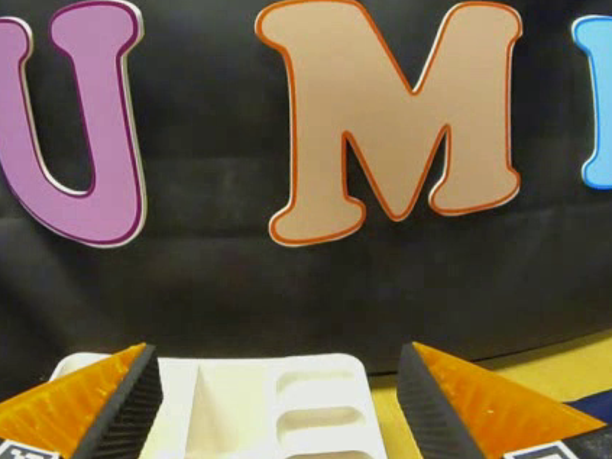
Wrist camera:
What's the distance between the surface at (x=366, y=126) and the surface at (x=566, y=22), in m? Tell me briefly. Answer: Roughly 0.377 m in a straight line.
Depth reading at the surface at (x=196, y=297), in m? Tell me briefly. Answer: It's about 0.633 m away.
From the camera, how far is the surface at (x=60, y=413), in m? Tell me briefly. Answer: I'd estimate 0.105 m.
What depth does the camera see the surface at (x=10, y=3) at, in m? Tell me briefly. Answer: It's roughly 0.462 m from the lens.
